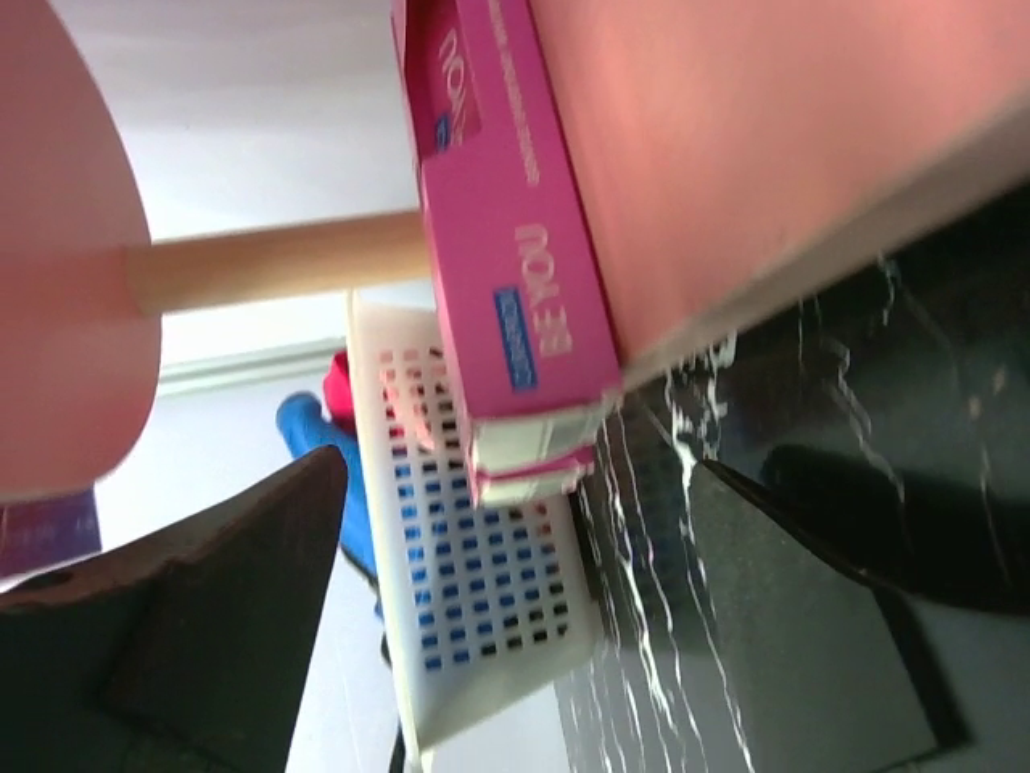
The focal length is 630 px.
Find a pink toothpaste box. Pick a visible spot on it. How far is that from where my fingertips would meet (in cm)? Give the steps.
Where the fingertips would meet: pixel (513, 475), depth ~ 14.9 cm
Pink toothpaste box: pixel (520, 293), depth ~ 12.8 cm
Ahead = object depth - fingertip depth = 12.8 - 14.9 = -2.1 cm
Right of the fingertips ~ 0.2 cm
Down from the fingertips ~ -3.9 cm
Total distance = sqrt(ahead**2 + right**2 + down**2) = sqrt((-2.1)**2 + 0.2**2 + (-3.9)**2) = 4.4 cm
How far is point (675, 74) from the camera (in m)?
0.084
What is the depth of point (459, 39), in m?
0.156
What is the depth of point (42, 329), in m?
0.186
